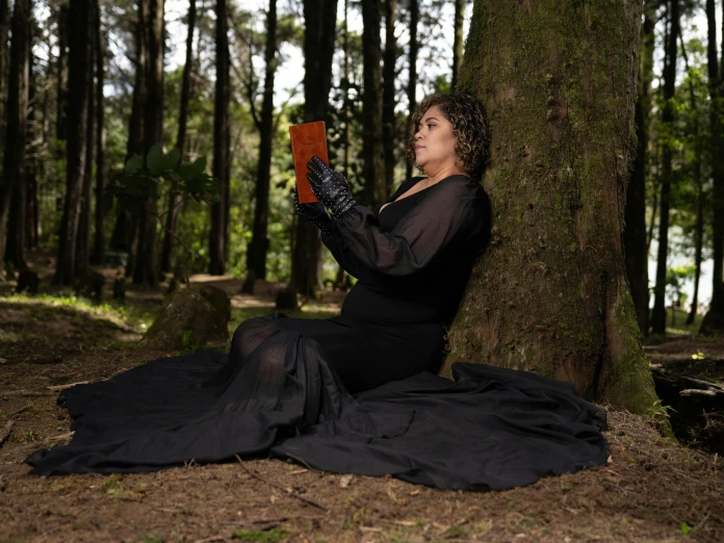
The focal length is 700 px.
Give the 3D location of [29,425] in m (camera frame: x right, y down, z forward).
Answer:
(-1.98, 0.92, 4.16)

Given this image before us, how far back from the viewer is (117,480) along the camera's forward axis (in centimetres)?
312

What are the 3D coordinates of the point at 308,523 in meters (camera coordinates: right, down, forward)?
(-0.21, 0.97, 2.67)

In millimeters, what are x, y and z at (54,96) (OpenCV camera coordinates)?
(-12455, -7103, 28288)

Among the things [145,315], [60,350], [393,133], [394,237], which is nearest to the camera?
[394,237]

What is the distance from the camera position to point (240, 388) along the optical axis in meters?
3.81

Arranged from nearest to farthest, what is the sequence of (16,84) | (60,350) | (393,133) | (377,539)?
(377,539), (60,350), (16,84), (393,133)

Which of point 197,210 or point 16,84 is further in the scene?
point 197,210

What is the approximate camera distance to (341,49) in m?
25.9

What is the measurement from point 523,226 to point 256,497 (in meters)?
2.33

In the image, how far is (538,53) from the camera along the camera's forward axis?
172 inches

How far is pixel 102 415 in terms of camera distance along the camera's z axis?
3969mm

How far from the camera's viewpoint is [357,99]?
541 inches

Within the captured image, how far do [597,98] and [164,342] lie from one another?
4835 mm

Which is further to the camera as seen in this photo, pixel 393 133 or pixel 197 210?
pixel 197 210

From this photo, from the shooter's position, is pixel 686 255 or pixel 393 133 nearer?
pixel 393 133

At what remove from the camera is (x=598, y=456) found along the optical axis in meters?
3.34

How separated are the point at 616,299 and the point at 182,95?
1734 cm

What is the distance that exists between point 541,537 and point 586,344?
1839 millimetres

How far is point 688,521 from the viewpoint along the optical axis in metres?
2.82

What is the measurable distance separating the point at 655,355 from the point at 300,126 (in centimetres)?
638

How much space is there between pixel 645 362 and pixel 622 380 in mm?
201

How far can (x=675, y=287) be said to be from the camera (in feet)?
86.1
